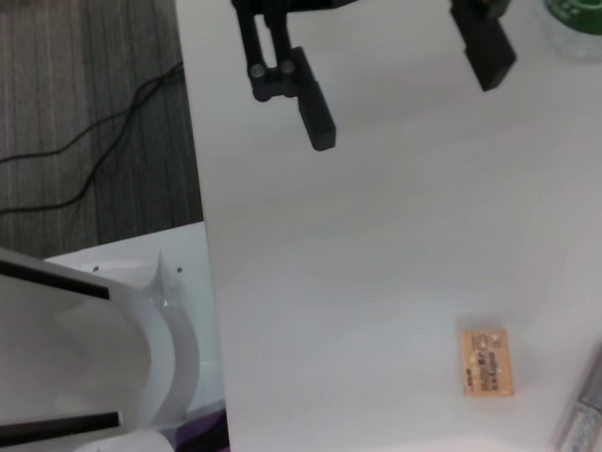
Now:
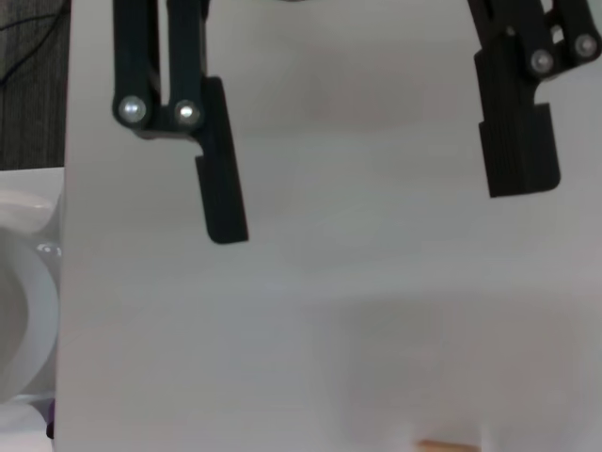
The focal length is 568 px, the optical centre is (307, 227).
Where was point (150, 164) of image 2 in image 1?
[254, 185]
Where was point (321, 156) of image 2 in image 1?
[364, 160]
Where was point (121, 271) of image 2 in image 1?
[246, 256]
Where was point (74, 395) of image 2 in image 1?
[230, 339]
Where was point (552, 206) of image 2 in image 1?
[526, 164]
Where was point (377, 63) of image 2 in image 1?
[391, 93]
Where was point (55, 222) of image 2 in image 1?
[158, 278]
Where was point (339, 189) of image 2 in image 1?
[379, 179]
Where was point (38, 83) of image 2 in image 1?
[121, 170]
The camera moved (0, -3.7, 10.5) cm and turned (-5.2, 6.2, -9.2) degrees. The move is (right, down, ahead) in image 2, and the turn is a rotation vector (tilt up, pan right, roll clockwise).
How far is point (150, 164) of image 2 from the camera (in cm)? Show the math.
Match in image 1: (254, 185)
Lens distortion: small
Corrected for the turn = (254, 185) rotated by (5.2, -6.2, 9.2) degrees = (202, 119)
Parallax in x = 202 - 150 = 52 px
Pixels from centre = 202 - 307 = -105 px
Depth = (focal length * move right - pixels from centre * move ahead) / parallax = (568 * 0 - (-105) * 10.5) / 52 = (0 - (-1102.5)) / 52 = 1102.5 / 52 = 21.2 cm
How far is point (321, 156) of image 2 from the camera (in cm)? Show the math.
Match in image 1: (364, 160)
Lens distortion: small
Corrected for the turn = (364, 160) rotated by (5.2, -6.2, 9.2) degrees = (317, 113)
Parallax in y = 113 - 156 = -43 px
Pixels from centre = 113 - 227 = -114 px
Depth = (focal length * move down - pixels from centre * move ahead) / parallax = (568 * (-3.7) - (-114) * 10.5) / (-43) = (-2101.6 - (-1197)) / (-43) = -904.6 / (-43) = 21.0 cm
